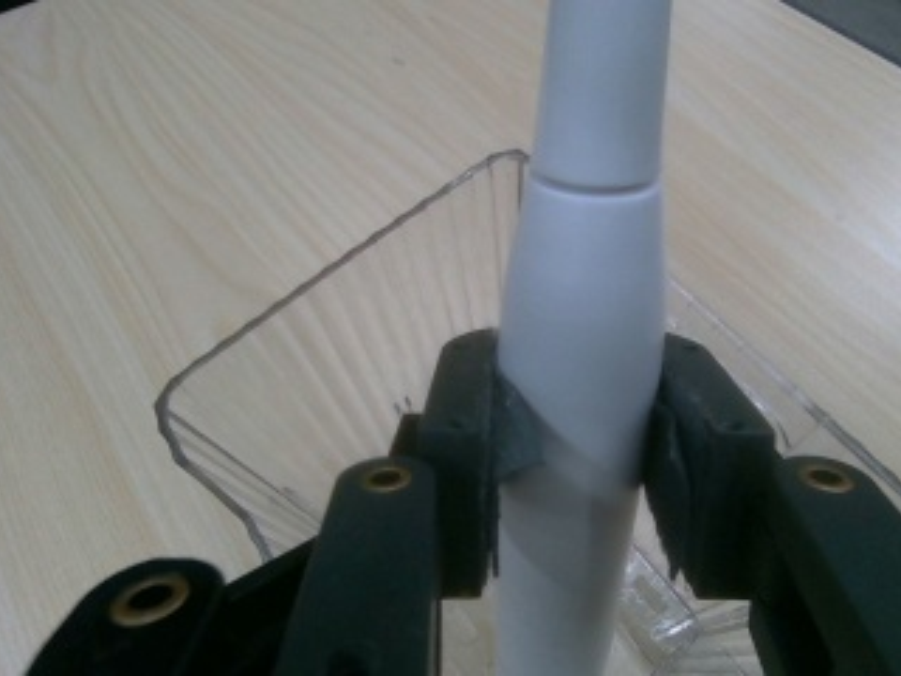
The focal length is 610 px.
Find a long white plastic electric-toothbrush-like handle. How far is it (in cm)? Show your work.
Location: (584, 288)
Opposite edges: (499, 336), (663, 339)
Span in pixels = √((663 - 499)² + (339 - 336)²) = 164 px
Real span ≈ 2.4 cm
Depth = focal length × real span / span in pixels = 610 × 2.4 / 164 = 8.9 cm
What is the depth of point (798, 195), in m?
0.28
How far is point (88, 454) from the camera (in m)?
0.22
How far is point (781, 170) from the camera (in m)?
0.29
